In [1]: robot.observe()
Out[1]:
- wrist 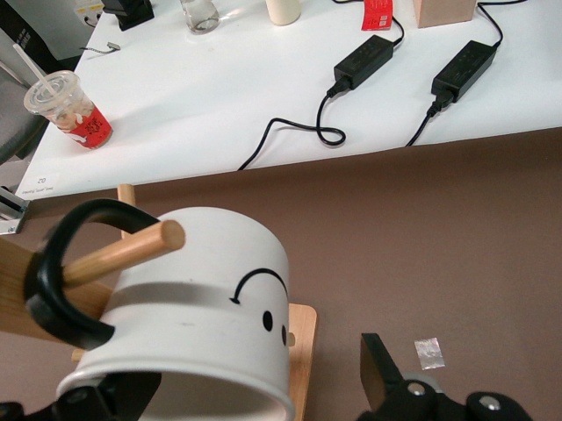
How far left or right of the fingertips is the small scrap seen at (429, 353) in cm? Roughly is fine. 17 to the right
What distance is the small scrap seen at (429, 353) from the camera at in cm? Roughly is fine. 36
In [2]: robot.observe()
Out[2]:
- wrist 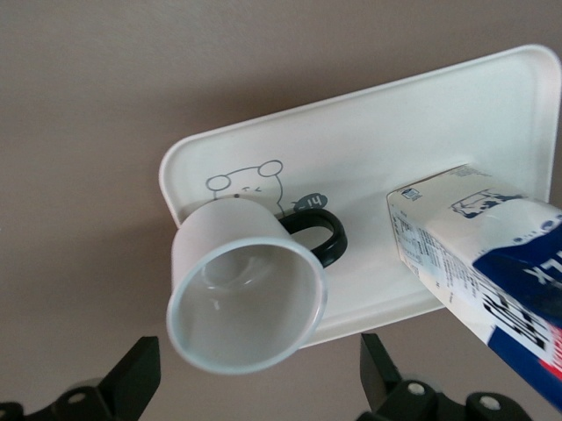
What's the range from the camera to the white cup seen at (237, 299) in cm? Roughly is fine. 27
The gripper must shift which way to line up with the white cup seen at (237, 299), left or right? left
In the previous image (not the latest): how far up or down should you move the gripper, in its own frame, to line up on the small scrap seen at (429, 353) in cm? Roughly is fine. 10 down
